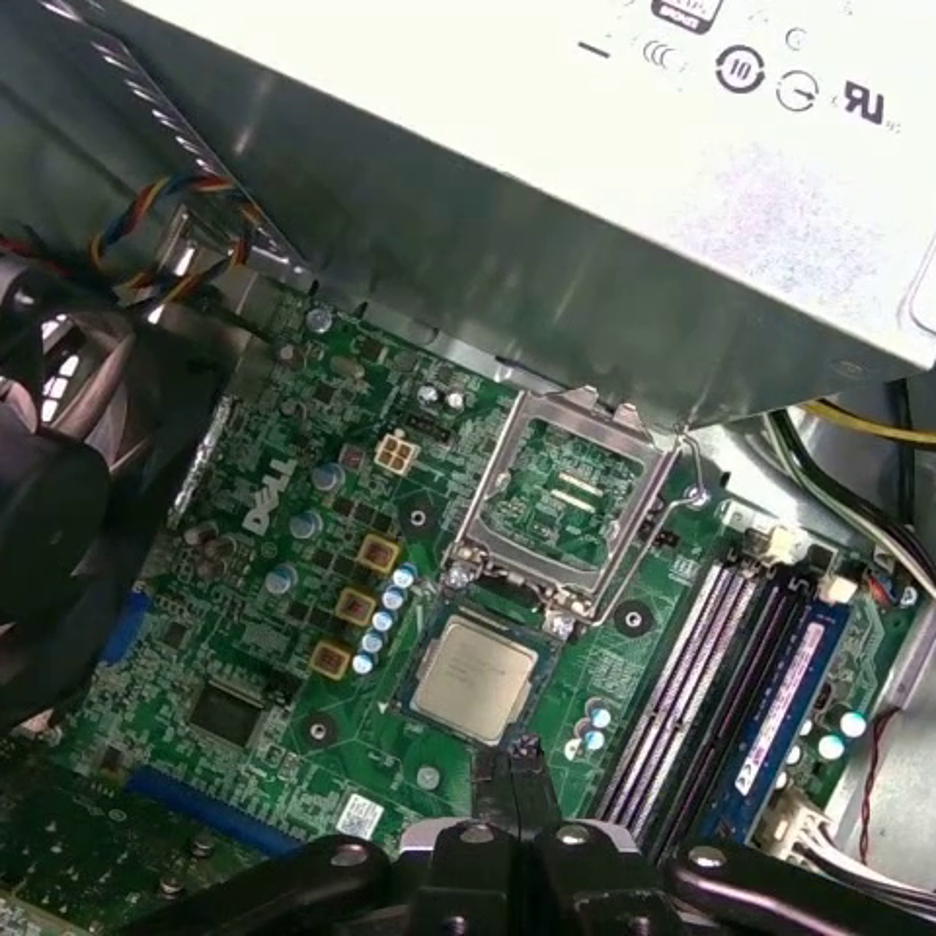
If a crop mistakenly cut the part of the grey power supply box at 621,174 out of the photo, which half was kept, right or left?
Answer:
left
If the camera had to face away from the green motherboard at 281,587, which way would it rotate, left or right?
Answer:
right
